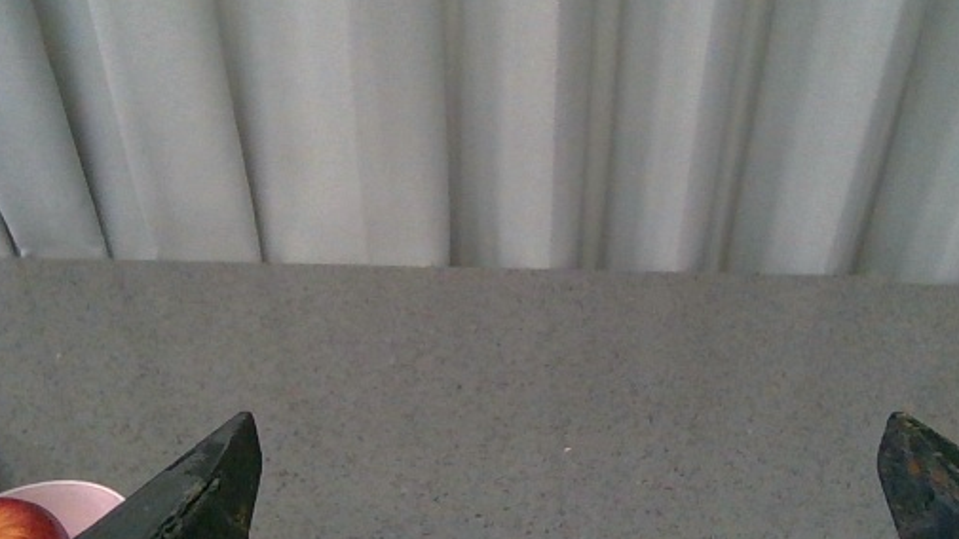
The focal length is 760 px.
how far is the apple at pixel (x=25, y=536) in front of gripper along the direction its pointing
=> Approx. 149 mm.
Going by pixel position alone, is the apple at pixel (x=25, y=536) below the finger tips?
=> Yes.
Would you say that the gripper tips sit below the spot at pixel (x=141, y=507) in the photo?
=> No.
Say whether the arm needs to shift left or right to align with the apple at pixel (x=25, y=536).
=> Left.
